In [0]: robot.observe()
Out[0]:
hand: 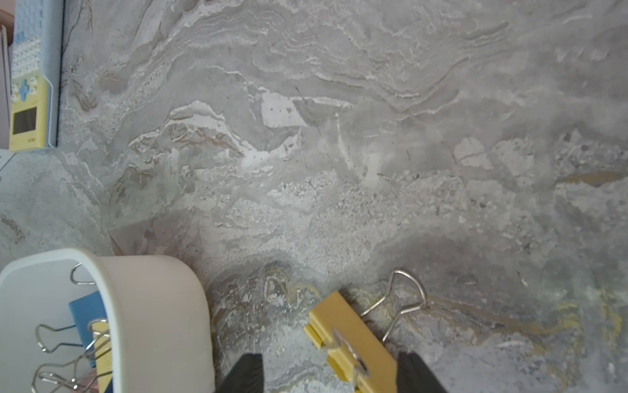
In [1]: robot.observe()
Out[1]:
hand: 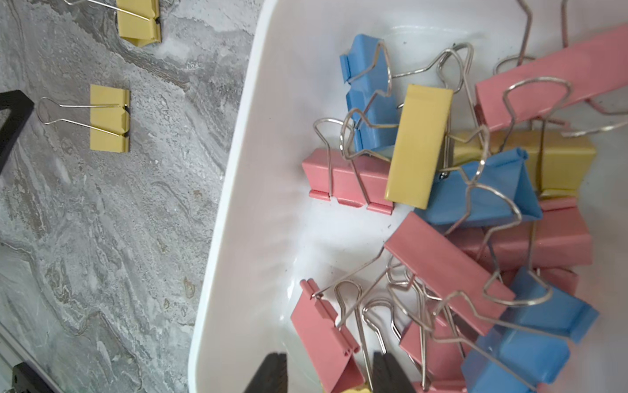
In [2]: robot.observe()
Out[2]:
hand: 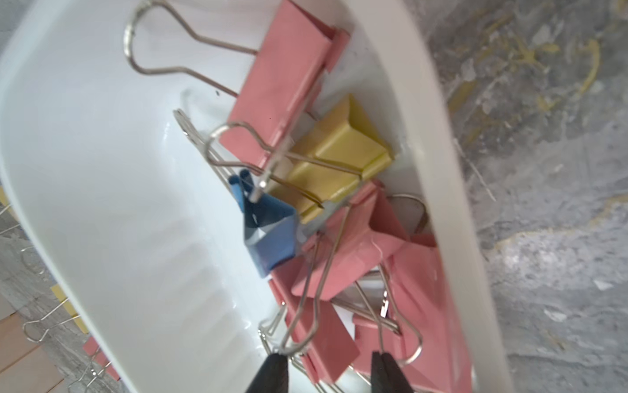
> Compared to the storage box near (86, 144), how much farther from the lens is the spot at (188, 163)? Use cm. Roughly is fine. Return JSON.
{"value_cm": 3}
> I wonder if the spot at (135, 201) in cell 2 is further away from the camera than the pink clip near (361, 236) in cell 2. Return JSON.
{"value": true}
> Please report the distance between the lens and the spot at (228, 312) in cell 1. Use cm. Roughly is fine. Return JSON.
{"value_cm": 16}
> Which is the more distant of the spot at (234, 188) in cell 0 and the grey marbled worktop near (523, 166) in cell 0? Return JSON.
{"value": "spot at (234, 188) in cell 0"}
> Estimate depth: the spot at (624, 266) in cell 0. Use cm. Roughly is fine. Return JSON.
{"value_cm": 10}
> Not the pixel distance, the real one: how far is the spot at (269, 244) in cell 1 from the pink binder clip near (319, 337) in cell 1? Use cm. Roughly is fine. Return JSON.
{"value_cm": 5}
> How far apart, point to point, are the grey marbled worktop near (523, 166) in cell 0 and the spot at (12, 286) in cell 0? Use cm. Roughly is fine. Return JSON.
{"value_cm": 32}
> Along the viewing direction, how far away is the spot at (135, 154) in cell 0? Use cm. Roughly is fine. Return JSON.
{"value_cm": 26}
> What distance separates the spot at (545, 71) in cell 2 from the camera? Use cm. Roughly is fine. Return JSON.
{"value_cm": 8}
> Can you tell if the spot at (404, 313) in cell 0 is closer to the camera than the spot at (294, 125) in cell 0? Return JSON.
{"value": true}
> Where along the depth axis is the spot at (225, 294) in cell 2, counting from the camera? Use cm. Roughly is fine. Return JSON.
{"value_cm": 18}
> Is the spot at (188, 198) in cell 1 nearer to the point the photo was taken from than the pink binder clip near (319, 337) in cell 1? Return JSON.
{"value": false}
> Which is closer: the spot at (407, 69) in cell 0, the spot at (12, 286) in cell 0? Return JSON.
{"value": "spot at (407, 69) in cell 0"}
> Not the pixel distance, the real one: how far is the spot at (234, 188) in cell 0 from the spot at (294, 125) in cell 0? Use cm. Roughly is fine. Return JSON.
{"value_cm": 6}
